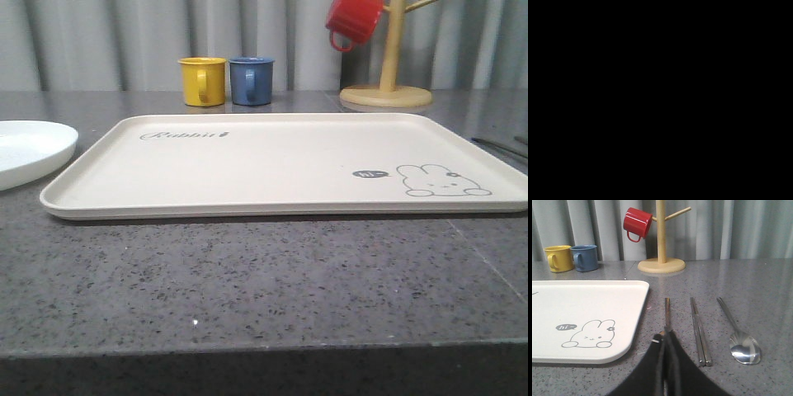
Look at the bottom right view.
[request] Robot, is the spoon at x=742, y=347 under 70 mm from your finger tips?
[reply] No.
